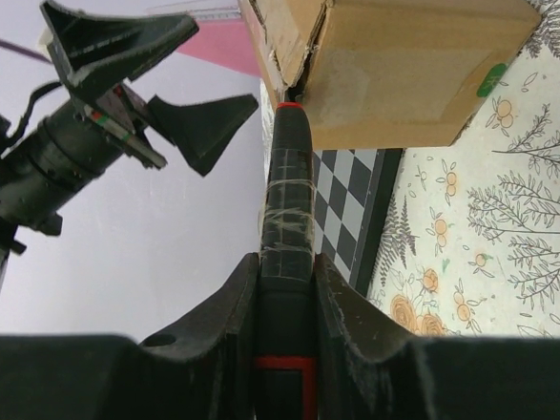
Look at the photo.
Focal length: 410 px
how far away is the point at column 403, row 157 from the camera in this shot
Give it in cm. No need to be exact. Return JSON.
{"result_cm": 34}
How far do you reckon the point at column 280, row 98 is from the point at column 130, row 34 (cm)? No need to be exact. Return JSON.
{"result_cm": 12}
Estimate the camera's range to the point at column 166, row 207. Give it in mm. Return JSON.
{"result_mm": 850}
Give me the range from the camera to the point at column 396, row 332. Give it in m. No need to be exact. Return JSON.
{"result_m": 0.07}
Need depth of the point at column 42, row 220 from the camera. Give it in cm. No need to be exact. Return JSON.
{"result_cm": 34}
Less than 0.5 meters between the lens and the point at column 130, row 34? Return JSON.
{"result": true}
